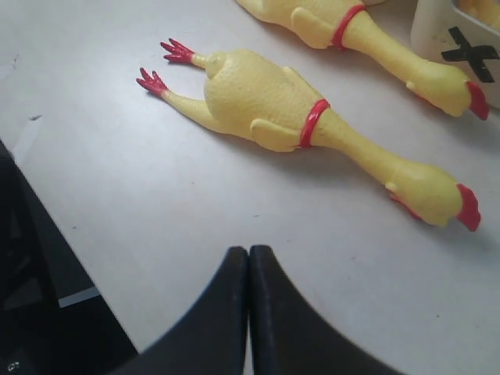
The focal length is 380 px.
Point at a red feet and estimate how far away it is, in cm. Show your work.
Position in the image: (181, 54)
Edge pixels: (171, 61), (180, 44)
Size in the image = sqrt((180 - 171)^2 + (61 - 44)^2) = 19 px
True size: about 2.5 cm
Depth = focal length * true size / size in the image = 380 * 2.5 / 19 = 50.0 cm
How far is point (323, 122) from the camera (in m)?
0.360
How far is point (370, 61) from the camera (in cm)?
42.9
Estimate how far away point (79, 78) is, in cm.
48.8
